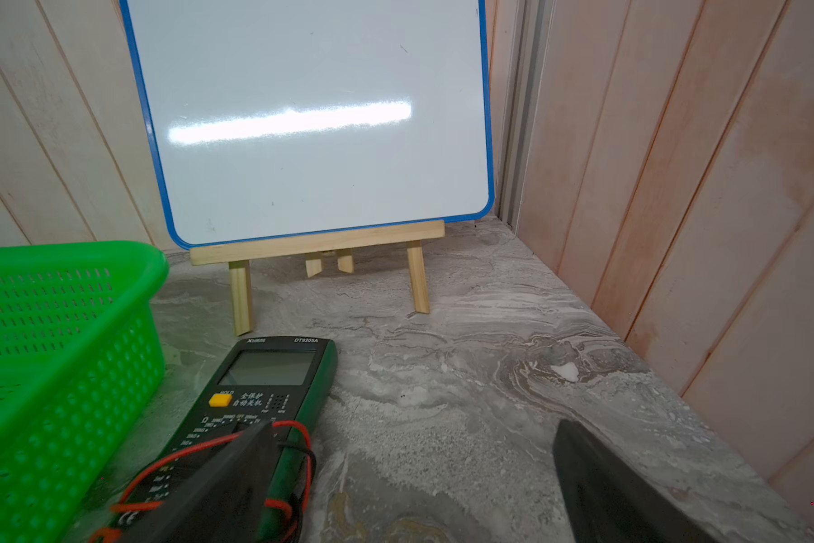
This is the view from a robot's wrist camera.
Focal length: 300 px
Relative to the bright green basket at pixel (82, 368), the wooden easel at pixel (236, 253) in camera depth is farther.
For the black multimeter at pixel (272, 378) to line up with the gripper, a person would need to move it in this view to the right.
The position of the bright green basket at pixel (82, 368), relative to the black multimeter at pixel (272, 378) in the camera's left/right, up/down and forward/back directions, is 3.0 inches to the left, 1.0 inches up and 2.4 inches back.
To place the wooden easel at pixel (236, 253) at the bright green basket at pixel (82, 368), the robot would have to move it horizontally to the left in the image.
In image terms, the vertical direction the wooden easel at pixel (236, 253) must move to reach the bright green basket at pixel (82, 368) is down.
